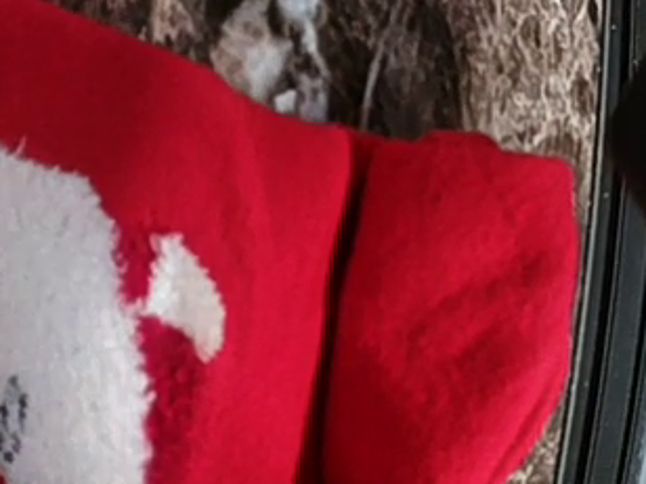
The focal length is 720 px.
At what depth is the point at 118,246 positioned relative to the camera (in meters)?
0.066

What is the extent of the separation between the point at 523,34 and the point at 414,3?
33 mm

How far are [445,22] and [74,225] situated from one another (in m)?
0.071

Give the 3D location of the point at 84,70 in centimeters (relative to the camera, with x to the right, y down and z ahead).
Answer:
(-2.1, -1.5, 6.1)

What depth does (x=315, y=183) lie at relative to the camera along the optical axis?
0.081 meters

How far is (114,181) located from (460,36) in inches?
2.74

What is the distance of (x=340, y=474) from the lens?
0.271 ft

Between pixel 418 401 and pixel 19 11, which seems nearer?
pixel 19 11

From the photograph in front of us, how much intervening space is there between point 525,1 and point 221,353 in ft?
0.299

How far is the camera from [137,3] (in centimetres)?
7.2

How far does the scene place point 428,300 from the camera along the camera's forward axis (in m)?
0.083

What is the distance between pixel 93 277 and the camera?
0.211ft

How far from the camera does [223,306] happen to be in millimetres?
74

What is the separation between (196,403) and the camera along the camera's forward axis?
0.239ft

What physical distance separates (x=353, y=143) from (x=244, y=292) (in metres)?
0.024

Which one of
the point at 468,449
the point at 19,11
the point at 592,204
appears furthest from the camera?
the point at 592,204

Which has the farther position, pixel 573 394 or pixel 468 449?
pixel 573 394

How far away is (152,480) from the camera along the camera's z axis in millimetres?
70

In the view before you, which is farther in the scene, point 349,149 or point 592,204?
point 592,204

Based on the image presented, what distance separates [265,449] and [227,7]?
0.051m

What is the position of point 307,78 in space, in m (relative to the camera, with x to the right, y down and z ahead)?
(-0.002, -0.021, 0.090)

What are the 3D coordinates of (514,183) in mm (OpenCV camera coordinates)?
(23, -7, 85)

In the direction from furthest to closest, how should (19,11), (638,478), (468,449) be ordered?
(638,478) → (468,449) → (19,11)
